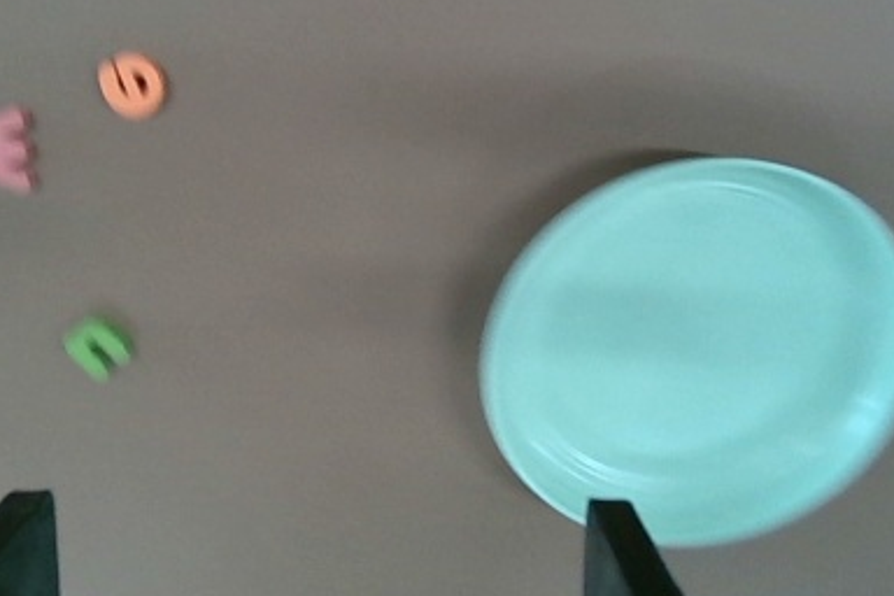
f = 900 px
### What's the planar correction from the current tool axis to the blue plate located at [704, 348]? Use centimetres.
Right 16.5 centimeters and down 4.7 centimeters.

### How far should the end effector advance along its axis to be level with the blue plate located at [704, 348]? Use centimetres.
26.2 centimeters.

